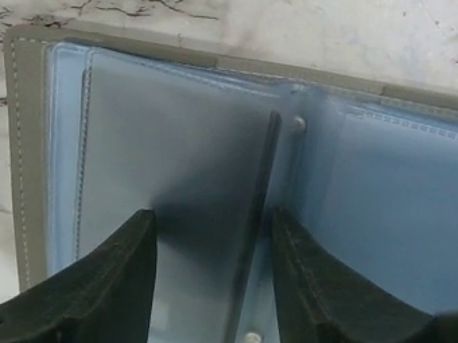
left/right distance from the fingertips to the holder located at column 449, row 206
right 5.8 centimeters

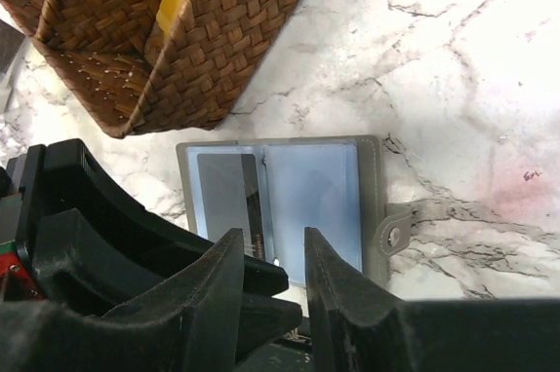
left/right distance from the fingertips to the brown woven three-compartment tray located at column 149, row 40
left 9.7 centimeters

